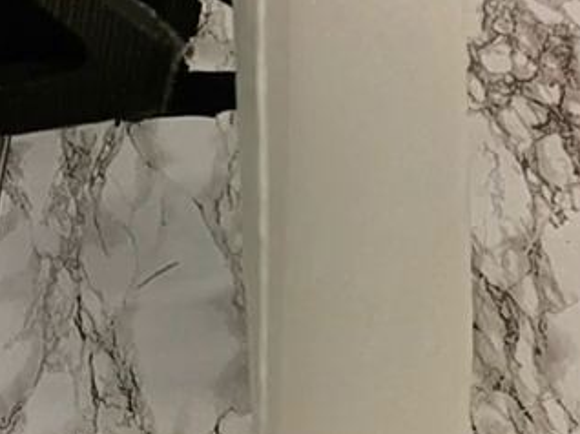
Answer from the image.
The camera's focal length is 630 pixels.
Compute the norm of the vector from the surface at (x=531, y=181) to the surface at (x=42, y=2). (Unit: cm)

31.9 cm

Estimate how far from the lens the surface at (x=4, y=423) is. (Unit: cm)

32.3 cm

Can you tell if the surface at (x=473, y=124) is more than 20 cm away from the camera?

Yes

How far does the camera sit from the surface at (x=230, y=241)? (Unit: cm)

36.9 cm

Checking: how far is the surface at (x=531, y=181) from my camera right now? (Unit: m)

0.361 m

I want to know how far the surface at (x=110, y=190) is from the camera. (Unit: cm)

40.5 cm

